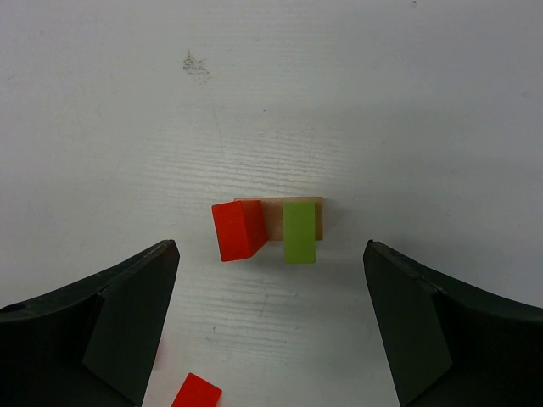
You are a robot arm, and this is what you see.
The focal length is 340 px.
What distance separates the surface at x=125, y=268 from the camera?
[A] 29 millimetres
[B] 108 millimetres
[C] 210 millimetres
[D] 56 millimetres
[B] 108 millimetres

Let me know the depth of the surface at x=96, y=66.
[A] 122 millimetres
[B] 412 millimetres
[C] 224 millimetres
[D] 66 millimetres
[C] 224 millimetres

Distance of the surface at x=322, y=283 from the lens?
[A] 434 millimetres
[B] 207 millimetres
[B] 207 millimetres

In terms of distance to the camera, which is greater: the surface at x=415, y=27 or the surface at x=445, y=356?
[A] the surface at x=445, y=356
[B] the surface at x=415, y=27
[B] the surface at x=415, y=27

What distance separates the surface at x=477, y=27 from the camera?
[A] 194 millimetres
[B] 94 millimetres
[A] 194 millimetres

